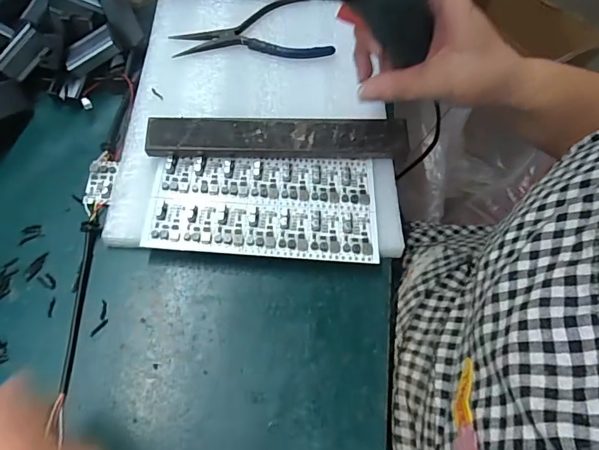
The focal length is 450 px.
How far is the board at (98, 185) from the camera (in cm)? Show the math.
Opposite edges: (100, 160), (90, 205)
Real size ≈ 3.8 cm
Apparent size = sqrt((100 - 90)^2 + (205 - 160)^2) = 46 px
Depth = focal length * real size / apparent size = 450 * 3.8 / 46 = 37.2 cm
